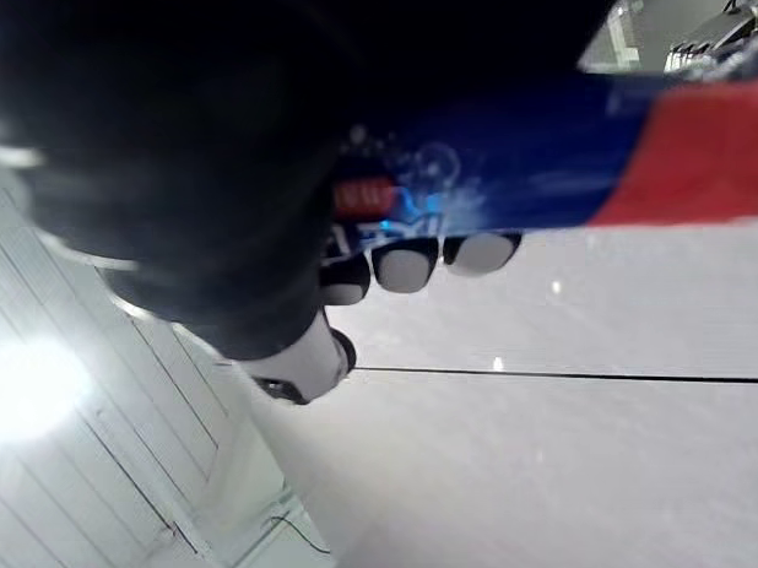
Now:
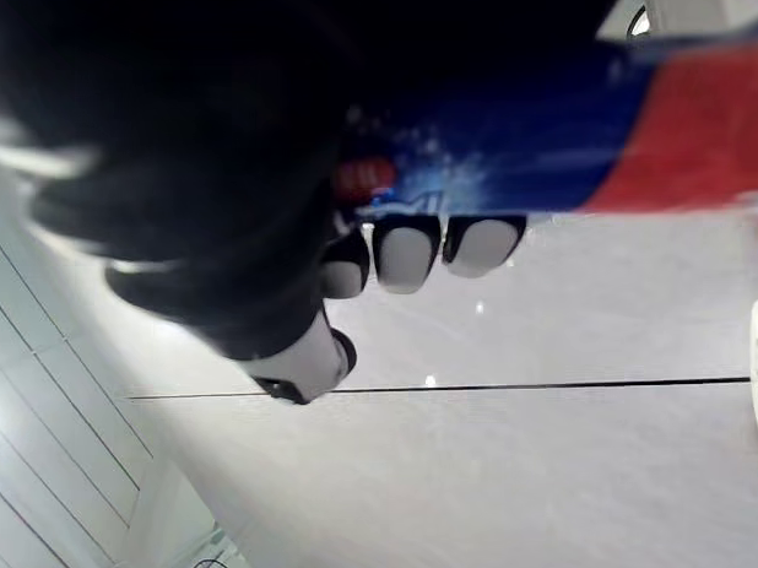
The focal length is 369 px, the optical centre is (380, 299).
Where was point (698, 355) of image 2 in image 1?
out of view
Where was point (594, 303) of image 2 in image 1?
[751, 278]
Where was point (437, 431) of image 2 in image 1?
[530, 414]
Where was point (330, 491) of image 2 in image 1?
[403, 465]
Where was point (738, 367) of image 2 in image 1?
out of view
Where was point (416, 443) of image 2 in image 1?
[504, 425]
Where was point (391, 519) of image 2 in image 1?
[467, 499]
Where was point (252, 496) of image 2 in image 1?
[323, 462]
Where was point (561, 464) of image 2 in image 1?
[681, 460]
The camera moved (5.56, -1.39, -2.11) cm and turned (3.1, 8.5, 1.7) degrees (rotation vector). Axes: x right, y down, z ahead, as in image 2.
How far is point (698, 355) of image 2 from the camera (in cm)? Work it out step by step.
In image 1: out of view, so can't triangulate
Depth ≈ 38.7 cm
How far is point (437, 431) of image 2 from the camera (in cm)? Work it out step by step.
In image 1: (530, 414)
Lens distortion: small
Corrected for the turn = (530, 414) rotated by (-3.1, -8.5, -1.7) degrees = (475, 427)
Disparity in x = 475 - 437 = 38 px
Pixels from centre = 475 - 380 = 95 px
Depth = (focal length * move right - pixels from centre * move ahead) / disparity = (369 * 5.56 - 95 * (-2.11)) / 38 = (2051.64 - (-200.45)) / 38 = 2252.09 / 38 = 59.3 cm
